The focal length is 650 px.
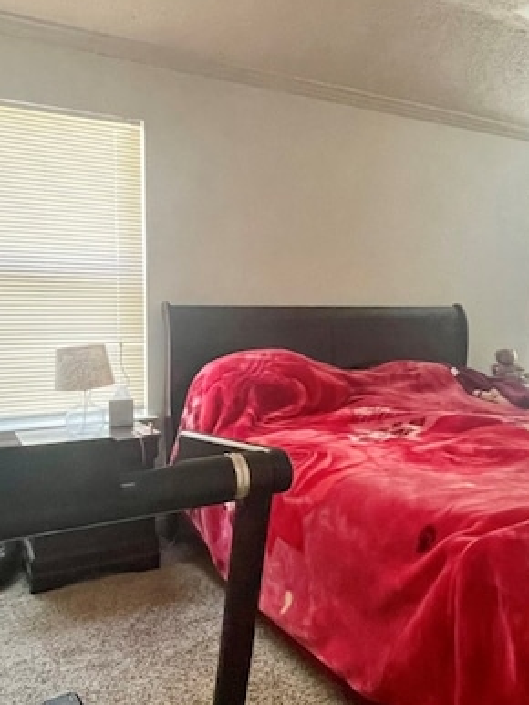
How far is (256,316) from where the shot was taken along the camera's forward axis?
378 centimetres

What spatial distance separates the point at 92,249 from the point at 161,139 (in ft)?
2.35

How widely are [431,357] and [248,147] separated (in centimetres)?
184

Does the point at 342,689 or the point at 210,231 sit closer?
the point at 342,689

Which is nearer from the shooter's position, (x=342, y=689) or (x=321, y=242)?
(x=342, y=689)

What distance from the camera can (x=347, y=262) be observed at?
4.14m

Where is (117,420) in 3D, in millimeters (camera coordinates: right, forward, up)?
(-688, 3215, -321)

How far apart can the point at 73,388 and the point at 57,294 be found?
25.6 inches

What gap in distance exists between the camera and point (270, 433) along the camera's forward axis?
2914 millimetres

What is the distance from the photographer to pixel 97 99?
3.42m

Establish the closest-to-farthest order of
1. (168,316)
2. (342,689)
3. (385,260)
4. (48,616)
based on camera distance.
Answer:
(342,689), (48,616), (168,316), (385,260)

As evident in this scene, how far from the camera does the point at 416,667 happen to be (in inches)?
62.5

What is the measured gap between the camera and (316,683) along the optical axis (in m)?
2.18

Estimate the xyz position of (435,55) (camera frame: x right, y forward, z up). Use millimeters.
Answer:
(1050, 3800, 1807)

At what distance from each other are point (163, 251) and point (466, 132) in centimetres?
245

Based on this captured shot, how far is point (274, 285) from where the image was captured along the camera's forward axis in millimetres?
3909

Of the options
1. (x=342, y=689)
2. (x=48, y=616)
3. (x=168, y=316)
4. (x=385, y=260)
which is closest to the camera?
(x=342, y=689)

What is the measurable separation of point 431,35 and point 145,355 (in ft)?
8.04

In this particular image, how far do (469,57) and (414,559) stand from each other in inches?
131

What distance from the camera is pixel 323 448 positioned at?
2.51 metres

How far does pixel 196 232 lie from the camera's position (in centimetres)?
367

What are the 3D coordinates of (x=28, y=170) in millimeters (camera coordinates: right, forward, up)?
(-1148, 3302, 908)
